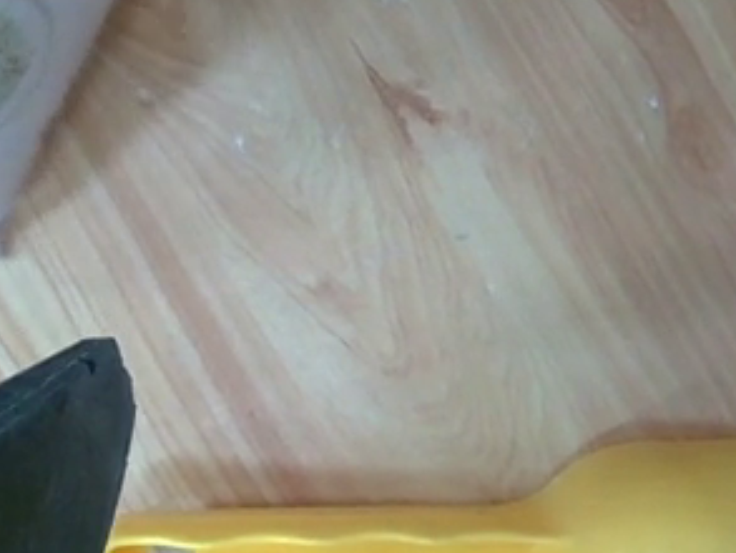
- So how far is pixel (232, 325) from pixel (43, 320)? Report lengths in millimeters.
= 51
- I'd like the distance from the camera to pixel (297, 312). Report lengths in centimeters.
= 28.9
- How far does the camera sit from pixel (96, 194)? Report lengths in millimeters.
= 290
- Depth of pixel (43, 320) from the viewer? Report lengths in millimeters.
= 298
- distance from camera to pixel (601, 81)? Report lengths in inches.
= 10.6
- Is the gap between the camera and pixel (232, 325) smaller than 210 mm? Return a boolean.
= False
